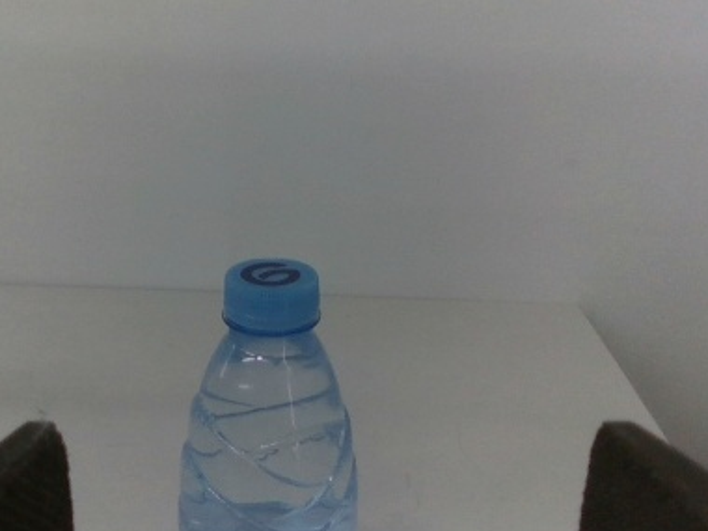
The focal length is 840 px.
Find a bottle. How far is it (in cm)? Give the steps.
Location: (269, 468)
Opposite edges: (190, 427), (349, 427)
Span in the image = 349 - 190 = 159 px
Real span: about 5.3 cm
Depth = focal length * real span / span in the image = 840 * 5.3 / 159 = 28.0 cm
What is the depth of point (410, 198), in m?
0.631
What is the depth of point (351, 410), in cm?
49.7
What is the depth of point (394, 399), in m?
0.512
